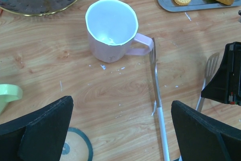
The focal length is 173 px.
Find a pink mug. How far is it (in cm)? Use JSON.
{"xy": [111, 30], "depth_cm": 34.7}
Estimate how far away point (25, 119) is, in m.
0.091
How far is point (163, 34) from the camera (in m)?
0.407
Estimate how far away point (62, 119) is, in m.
0.124
